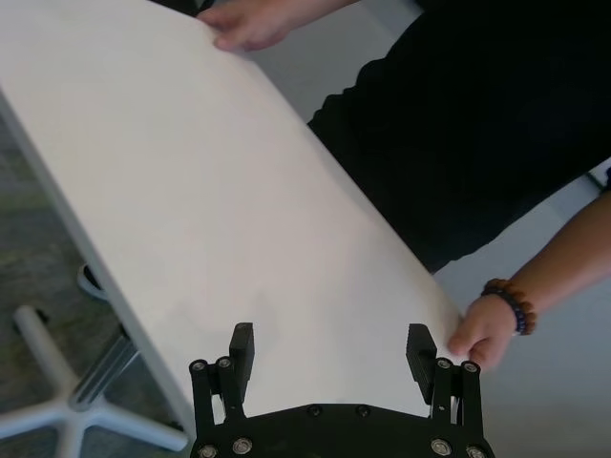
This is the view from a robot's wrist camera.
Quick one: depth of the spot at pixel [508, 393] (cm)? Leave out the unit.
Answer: 134.9
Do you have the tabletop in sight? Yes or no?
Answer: Yes
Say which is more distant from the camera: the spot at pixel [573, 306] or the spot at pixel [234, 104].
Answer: spot at pixel [573, 306]
